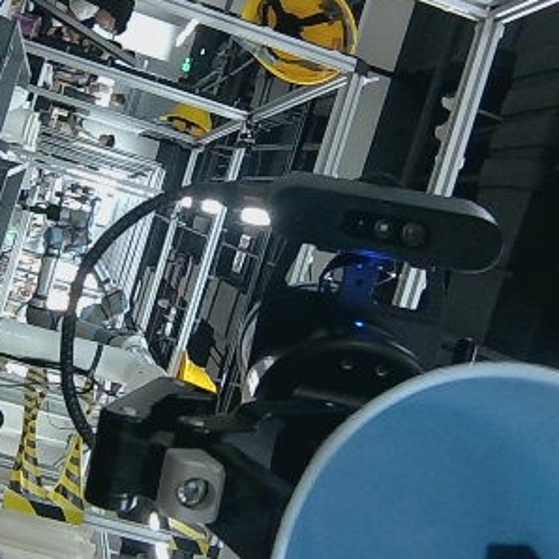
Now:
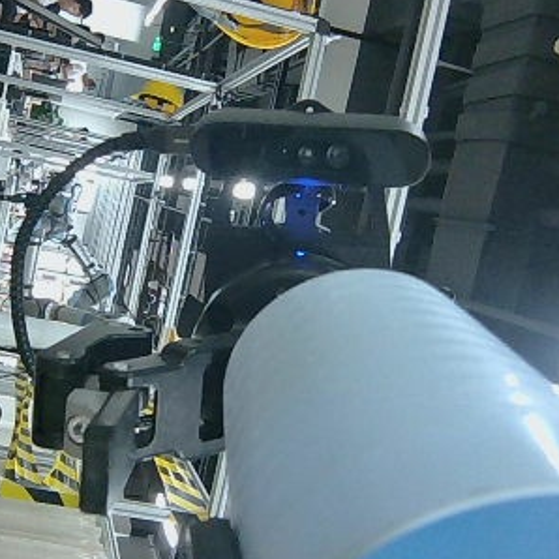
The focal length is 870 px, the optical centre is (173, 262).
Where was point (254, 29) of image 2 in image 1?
[293, 64]
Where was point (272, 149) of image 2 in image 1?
[349, 219]
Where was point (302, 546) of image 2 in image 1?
moved
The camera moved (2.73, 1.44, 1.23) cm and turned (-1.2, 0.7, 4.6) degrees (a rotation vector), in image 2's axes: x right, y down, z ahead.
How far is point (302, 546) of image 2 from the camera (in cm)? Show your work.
Same point in image 1: it moved, so can't triangulate
Estimated depth: about 12.8 cm
